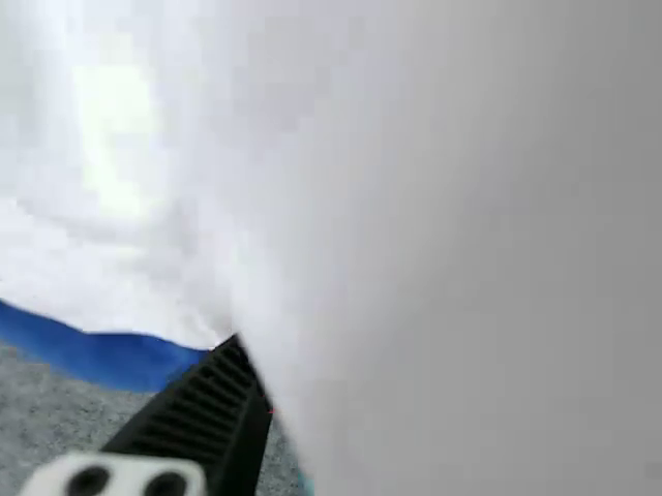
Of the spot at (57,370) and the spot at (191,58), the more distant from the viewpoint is the spot at (57,370).
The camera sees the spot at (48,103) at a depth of 118 millimeters.
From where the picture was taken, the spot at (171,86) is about 115 millimeters away.
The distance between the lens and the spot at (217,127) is 121 millimeters.
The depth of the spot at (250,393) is 112 millimeters.
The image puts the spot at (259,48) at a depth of 110 millimeters.
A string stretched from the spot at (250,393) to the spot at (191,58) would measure 81 millimeters.
